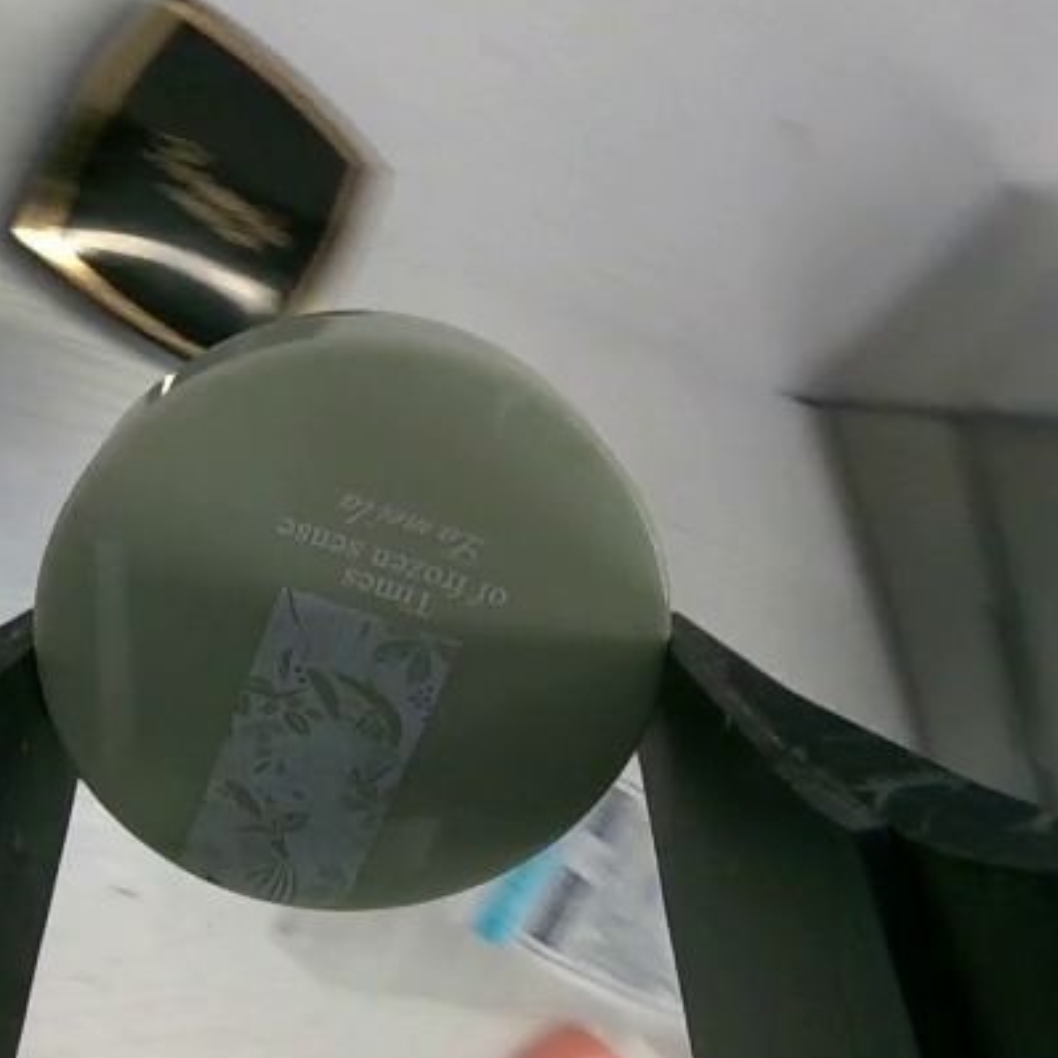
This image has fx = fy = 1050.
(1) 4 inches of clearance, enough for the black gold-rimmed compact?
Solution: yes
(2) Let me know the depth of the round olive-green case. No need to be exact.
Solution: 5 inches
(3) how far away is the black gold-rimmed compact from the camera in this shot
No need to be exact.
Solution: 9 inches
